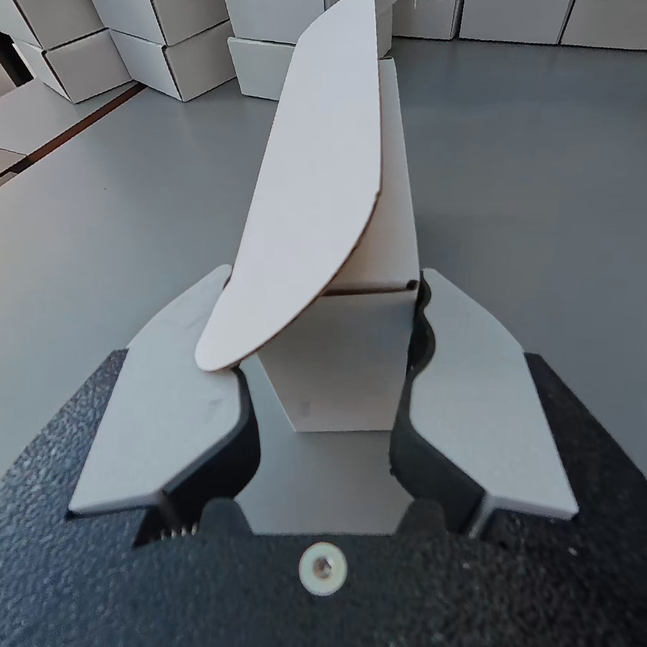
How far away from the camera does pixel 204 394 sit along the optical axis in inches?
3.13

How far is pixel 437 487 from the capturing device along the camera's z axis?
0.228ft

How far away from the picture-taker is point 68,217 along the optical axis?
12.24 inches

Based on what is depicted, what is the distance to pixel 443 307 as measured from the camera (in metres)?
0.10

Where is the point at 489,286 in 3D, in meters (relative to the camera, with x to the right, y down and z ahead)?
(0.100, -0.024, 0.231)

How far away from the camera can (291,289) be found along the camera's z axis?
7.7 centimetres

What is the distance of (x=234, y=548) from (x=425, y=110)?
1.294 feet

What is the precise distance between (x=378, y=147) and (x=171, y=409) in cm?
7.4

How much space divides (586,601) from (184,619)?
0.163ft

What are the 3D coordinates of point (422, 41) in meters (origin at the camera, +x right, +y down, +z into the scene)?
(0.118, -0.339, 0.443)

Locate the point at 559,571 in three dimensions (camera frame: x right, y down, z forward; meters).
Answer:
(0.032, 0.033, 0.054)

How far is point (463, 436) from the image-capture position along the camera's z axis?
71 mm

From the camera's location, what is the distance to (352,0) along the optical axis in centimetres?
15.4

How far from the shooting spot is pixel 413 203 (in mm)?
280

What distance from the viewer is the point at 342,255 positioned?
0.251ft
